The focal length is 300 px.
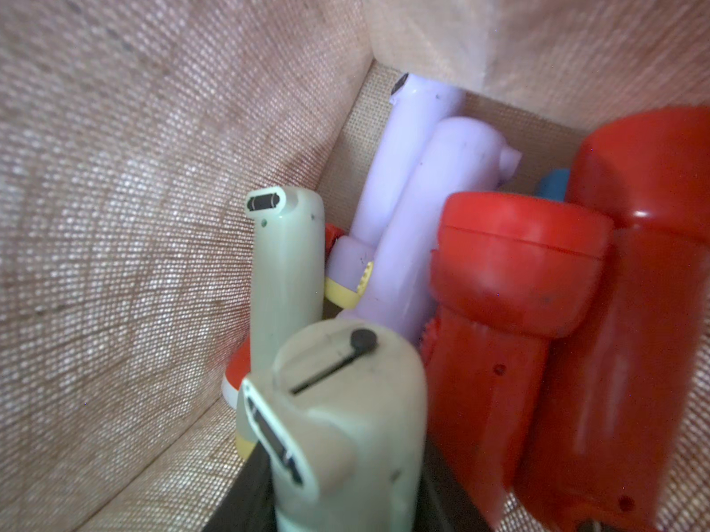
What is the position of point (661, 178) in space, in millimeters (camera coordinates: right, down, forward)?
(89, -24, 90)

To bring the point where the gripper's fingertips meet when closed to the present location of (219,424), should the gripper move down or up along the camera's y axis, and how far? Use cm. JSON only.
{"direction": "down", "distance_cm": 3.4}

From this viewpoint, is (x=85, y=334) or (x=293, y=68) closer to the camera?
(x=85, y=334)

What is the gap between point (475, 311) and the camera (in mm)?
89

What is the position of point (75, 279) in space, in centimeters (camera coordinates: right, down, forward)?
(-8.4, 0.4, 8.6)

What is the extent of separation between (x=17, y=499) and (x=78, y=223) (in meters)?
0.084

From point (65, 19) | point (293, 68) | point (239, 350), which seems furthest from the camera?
point (239, 350)

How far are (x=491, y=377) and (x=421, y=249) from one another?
0.050m

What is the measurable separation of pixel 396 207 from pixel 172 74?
9.0 centimetres

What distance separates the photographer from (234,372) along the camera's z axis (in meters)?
0.176

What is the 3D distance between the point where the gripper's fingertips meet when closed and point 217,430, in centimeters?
10.6

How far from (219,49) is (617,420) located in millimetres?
154

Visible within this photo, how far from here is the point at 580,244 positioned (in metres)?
0.083

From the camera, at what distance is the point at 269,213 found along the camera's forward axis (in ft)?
0.440

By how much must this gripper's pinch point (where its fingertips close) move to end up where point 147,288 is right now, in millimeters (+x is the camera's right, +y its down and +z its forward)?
(-78, -42, 18)

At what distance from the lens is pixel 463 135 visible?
120mm

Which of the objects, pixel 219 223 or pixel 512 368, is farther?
pixel 219 223

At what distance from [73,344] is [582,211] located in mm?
158

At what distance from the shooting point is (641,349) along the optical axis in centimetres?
8.6

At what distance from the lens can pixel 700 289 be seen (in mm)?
87

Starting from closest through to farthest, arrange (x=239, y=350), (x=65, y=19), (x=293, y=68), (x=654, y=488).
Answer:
(x=65, y=19) < (x=654, y=488) < (x=293, y=68) < (x=239, y=350)

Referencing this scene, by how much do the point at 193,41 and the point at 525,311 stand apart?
0.118 metres

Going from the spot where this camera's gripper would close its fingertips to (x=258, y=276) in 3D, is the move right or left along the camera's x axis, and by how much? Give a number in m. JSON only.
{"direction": "left", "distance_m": 0.044}

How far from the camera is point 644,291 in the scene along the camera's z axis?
0.088m

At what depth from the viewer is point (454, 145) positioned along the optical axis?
12.1 centimetres

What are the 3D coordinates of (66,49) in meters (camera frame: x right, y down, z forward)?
(-0.062, -0.043, 0.062)
